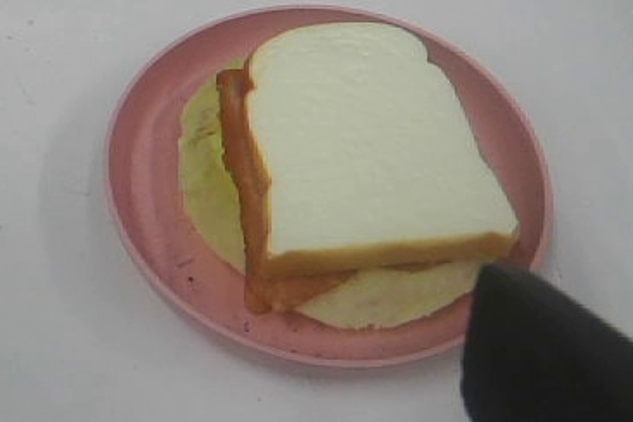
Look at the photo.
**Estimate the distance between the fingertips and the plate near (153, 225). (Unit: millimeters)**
291 mm.

